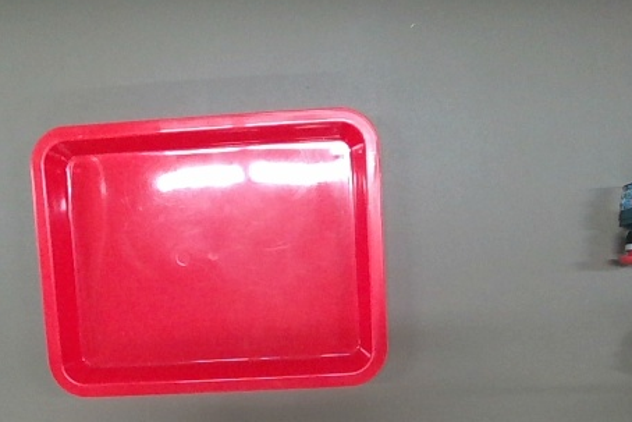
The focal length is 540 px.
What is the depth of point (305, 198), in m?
0.535
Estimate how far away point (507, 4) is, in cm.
51.4
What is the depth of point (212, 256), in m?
0.544
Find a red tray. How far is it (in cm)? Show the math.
Position in the image: (210, 252)
Endpoints: (40, 265), (383, 245)
Apparent size = √((383 − 40)² + (265 − 245)²) = 344 px
Actual size ≈ 33.1 cm
Depth = focal length × actual size / apparent size = 540 × 33.1 / 344 = 52.0 cm
